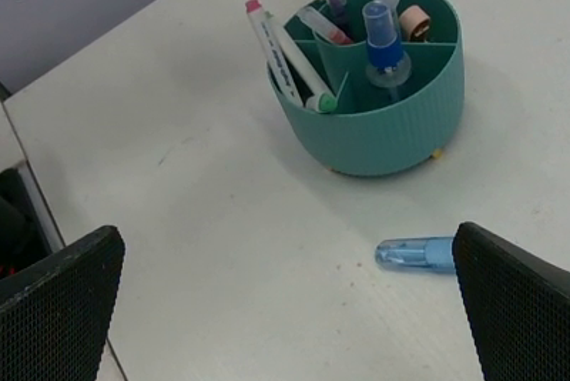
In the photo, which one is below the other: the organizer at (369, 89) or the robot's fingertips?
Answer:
the robot's fingertips
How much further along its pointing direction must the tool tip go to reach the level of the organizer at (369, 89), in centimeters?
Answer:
22.4
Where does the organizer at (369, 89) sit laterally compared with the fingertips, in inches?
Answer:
right 2.3
